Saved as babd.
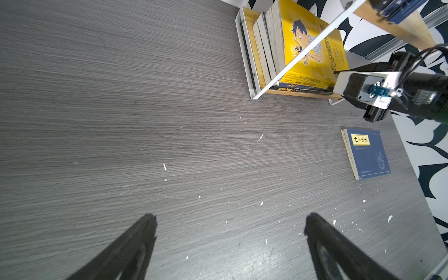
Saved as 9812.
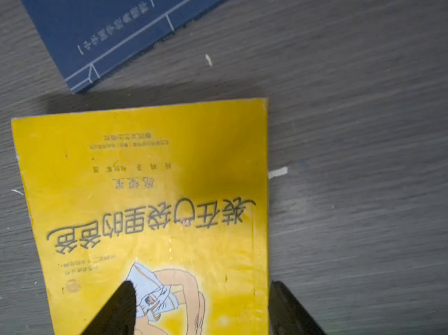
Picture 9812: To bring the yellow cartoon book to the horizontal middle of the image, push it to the right.
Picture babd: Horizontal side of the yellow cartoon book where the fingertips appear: left
